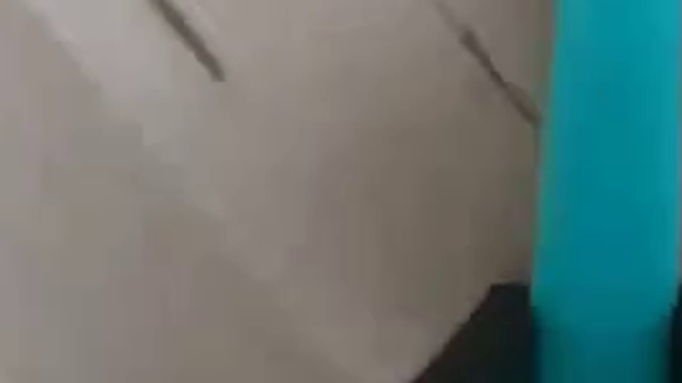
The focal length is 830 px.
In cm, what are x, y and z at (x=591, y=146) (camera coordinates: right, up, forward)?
(2.7, 0.5, 8.5)

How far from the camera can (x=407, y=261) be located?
0.11 m

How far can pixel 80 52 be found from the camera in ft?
0.35

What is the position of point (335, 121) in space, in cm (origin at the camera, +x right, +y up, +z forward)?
(0.0, 0.9, 10.3)

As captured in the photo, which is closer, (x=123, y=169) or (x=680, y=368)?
(x=680, y=368)

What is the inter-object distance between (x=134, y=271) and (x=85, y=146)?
0.056 ft

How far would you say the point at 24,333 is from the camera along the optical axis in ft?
0.40

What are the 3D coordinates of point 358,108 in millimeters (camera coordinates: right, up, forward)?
(3, 10, 101)

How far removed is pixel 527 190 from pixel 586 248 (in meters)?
0.01

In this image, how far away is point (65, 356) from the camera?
0.398ft

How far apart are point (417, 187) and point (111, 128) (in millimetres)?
39

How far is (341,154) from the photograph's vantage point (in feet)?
0.34

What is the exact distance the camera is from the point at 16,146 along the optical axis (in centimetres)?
11.3

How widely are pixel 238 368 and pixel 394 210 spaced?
0.03 m

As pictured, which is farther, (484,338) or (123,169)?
(123,169)

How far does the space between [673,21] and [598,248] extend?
0.03 m

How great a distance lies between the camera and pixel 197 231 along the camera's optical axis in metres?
0.11

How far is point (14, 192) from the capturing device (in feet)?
0.38

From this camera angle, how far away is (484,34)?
0.10m

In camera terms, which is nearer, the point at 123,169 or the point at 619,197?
the point at 619,197
